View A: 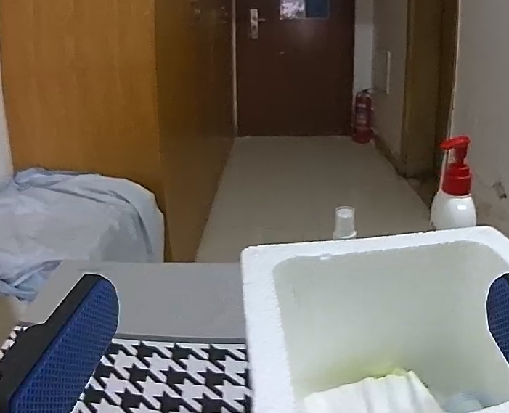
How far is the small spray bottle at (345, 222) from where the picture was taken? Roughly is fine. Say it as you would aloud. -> Forty-one centimetres.
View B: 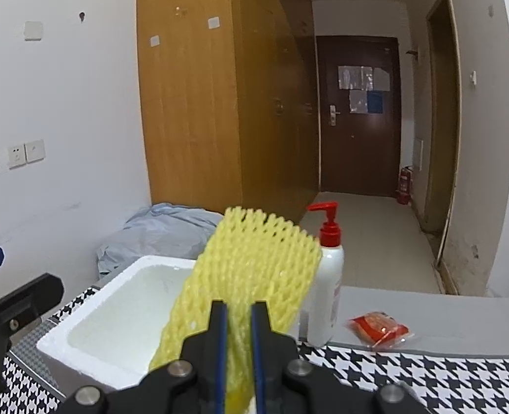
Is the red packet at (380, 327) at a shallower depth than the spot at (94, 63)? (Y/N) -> Y.
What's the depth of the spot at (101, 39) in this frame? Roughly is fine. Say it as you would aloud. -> One hundred nineteen centimetres.
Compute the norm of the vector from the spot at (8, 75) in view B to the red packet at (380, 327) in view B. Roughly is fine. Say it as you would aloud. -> One hundred thirty-seven centimetres.
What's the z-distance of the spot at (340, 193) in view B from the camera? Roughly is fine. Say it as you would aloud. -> Three hundred eighty centimetres.
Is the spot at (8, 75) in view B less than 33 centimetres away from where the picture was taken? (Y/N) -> N.
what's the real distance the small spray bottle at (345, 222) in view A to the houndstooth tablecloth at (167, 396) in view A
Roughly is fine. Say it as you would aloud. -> Twenty-three centimetres.
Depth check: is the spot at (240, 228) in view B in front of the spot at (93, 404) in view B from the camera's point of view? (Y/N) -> N.
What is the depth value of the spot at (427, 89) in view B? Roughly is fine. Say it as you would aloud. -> Two hundred thirty-seven centimetres.
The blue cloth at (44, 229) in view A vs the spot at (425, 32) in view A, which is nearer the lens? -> The blue cloth at (44, 229) in view A.
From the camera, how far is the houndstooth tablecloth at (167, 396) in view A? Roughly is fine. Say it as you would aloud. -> Thirty-seven centimetres.
